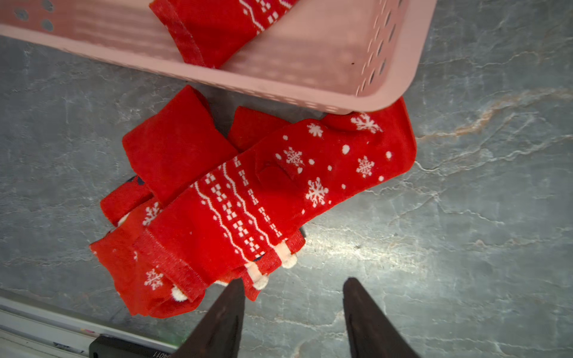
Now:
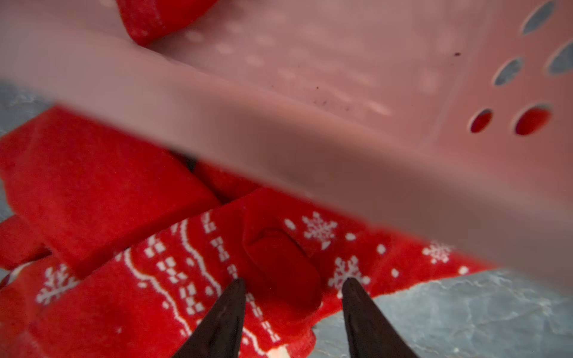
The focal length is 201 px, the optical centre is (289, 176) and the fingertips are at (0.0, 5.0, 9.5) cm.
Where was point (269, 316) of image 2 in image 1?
[274, 220]
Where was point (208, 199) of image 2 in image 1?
[234, 152]
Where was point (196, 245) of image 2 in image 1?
[231, 175]
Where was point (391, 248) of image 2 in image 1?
[336, 167]
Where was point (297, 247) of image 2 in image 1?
[284, 172]
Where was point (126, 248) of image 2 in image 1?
[195, 181]
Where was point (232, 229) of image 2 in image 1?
[249, 164]
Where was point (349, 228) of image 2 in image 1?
[309, 155]
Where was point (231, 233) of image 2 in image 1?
[248, 166]
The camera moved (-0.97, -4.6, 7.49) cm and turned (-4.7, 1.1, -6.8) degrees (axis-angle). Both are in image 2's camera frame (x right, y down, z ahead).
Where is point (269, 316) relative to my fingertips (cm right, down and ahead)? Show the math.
Match in image 1: (274, 220)
Lens distortion: small
Corrected for the turn = (274, 220) rotated by (4.7, -1.1, 6.8) degrees = (266, 201)
Parallax in y = 201 − 316 = -115 px
Pixels from centre = 201 − 176 = 25 px
Depth = (focal length × move down − pixels from centre × move ahead) / parallax = (201 × (-4.6) − 25 × 7.49) / (-115) = (-924.6 − 187.25) / (-115) = -1111.85 / (-115) = 9.7 cm
Right of the camera ≈ -1.0 cm
Down from the camera ≈ 6.3 cm
From the fingertips = (right, down, depth) − fingertips = (-1.0, 6.3, 9.7) − (0.0, 5.0, 9.5) = (-1.0, 1.3, 0.2) cm
If I closed now, would that point be between the fingertips? maybe
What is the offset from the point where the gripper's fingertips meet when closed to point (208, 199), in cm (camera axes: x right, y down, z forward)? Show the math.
Match in image 1: (234, 152)
Lens distortion: small
Corrected for the turn = (234, 152) rotated by (4.7, -1.1, 6.8) degrees = (233, 128)
Parallax in y = 128 − 199 = -71 px
Pixels from centre = 128 − 176 = -48 px
Depth = (focal length × move down − pixels from centre × move ahead) / parallax = (201 × (-4.6) − (-48) × 7.49) / (-71) = (-924.6 − (-359.52)) / (-71) = -565.08 / (-71) = 8.0 cm
Right of the camera = (x − centre x) × depth / focal length = (208 − 289) × 8.0 / 201 = -3.2 cm
Down from the camera = (y − centre y) × depth / focal length = (199 − 176) × 8.0 / 201 = 0.9 cm
From the fingertips = (right, down, depth) − fingertips = (-3.2, 0.9, 8.0) − (0.0, 5.0, 9.5) = (-3.2, -4.1, -1.5) cm
If I closed now, would that point be between the fingertips? no
